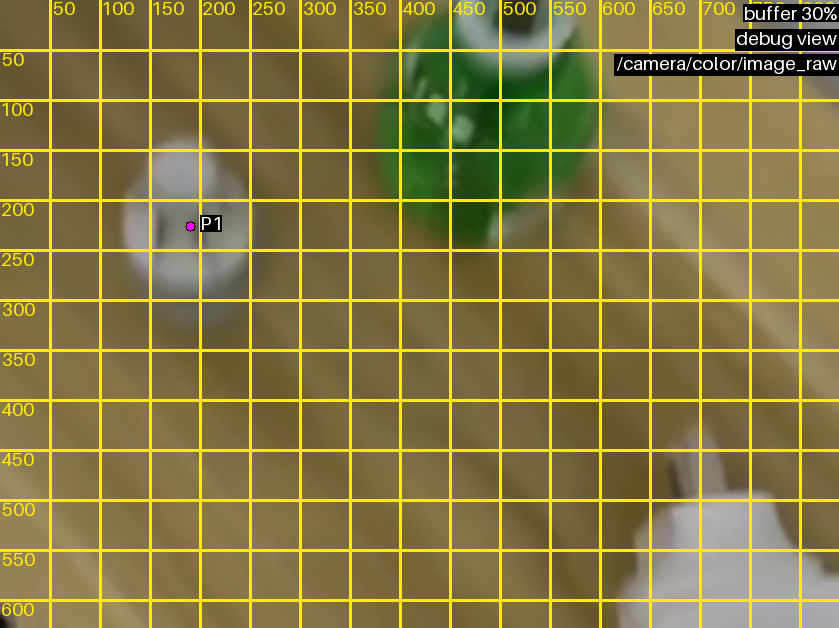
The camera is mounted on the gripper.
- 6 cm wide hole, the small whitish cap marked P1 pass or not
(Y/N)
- Y
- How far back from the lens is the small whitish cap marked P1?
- about 25 cm
